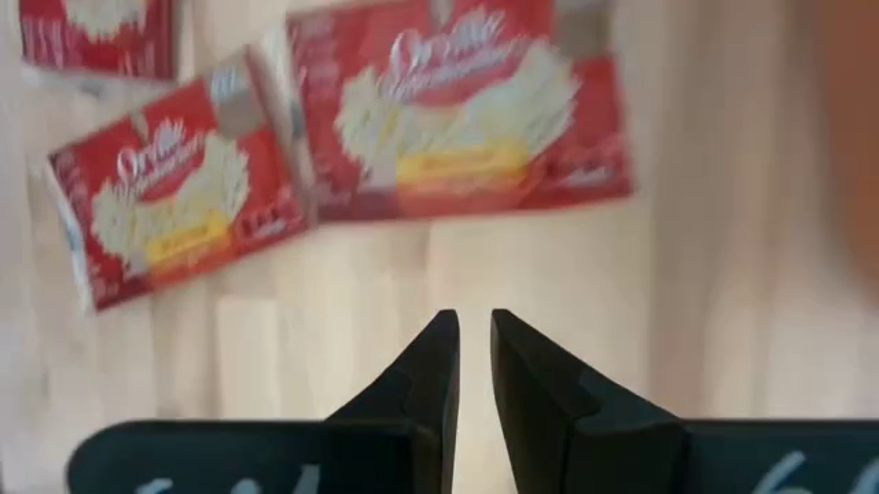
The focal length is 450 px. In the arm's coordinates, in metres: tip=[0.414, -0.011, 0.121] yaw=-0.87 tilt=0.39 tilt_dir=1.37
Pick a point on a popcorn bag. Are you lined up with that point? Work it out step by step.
Popcorn bag: at (175, 184)
Going straight down, the gripper lands at: (518, 273)
Gap right in the picture ≈ -0.198 m
Gap up in the picture ≈ 0.047 m
Picture right, in the arm's axes = (cos(yaw), sin(yaw)) = (cos(-0.87), sin(-0.87)) = (0.645, -0.764)
Picture up, in the arm's axes = (-sin(yaw), cos(yaw)) = (0.764, 0.645)
Move = gap right × picture right + gap up × picture up = -0.198 × (0.645, -0.764) + 0.047 × (0.764, 0.645) = (-0.092, 0.182) m
New position = tip + move = (0.414, -0.011) + (-0.092, 0.182) = (0.322, 0.171) m
Distance to move = √((-0.092)² + 0.182²) = 0.204 m
Lined up (within 0.02 m)? 0.204 ≥ 0.02, so no
